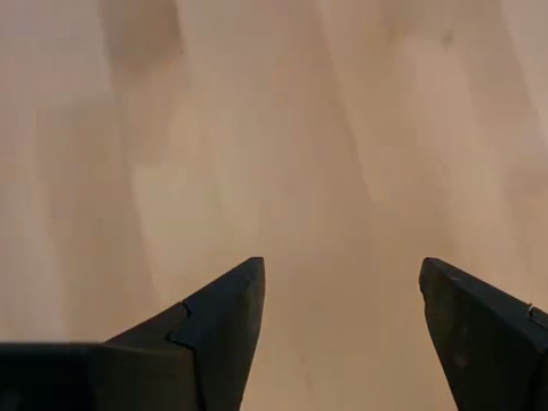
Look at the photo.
Give me the depth of the spot at pixel (158, 202). Give it in mm. Number only. 221
From this vantage point, how far off is the spot at pixel (357, 325) (mm)? Number only. 218
how far away is the spot at pixel (451, 161) from the spot at pixel (232, 332)
Give it in mm. Number only. 216
I'm wondering how far the spot at pixel (222, 86) is from the spot at pixel (158, 202). Give it in mm. Number only. 82
If I drew a straight line from the spot at pixel (91, 163) to the spot at pixel (456, 91), how long would it be (mm)? Number only. 240
For this image, determine the depth of the spot at pixel (451, 161). Give it in mm. Number only. 240
Looking at this photo, is the spot at pixel (232, 332) farther from the camera than the spot at pixel (91, 163)? no
